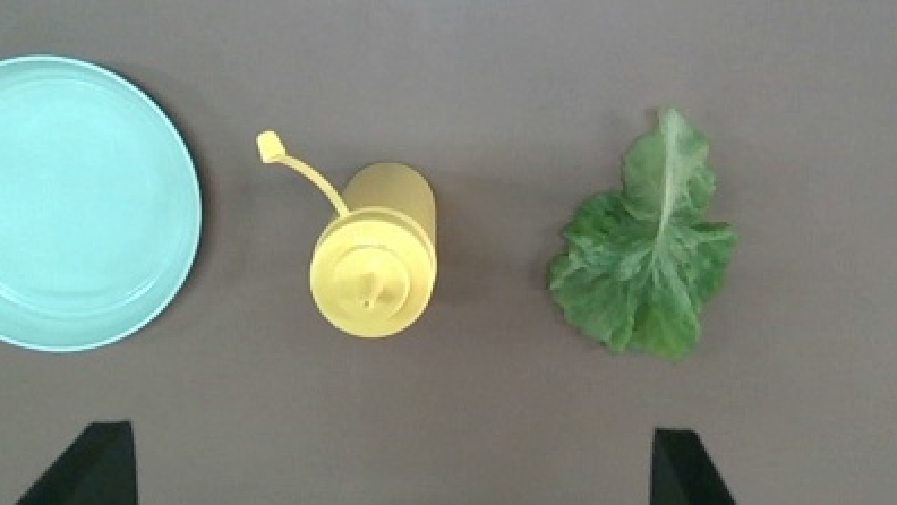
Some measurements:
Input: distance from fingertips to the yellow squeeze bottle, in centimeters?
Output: The gap is 26.1 cm.
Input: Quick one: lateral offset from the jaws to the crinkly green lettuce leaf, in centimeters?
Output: 13.1 cm to the right to line up with the crinkly green lettuce leaf.
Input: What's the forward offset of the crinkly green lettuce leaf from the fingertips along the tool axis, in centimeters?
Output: Roughly 40.0 cm ahead of the tips.
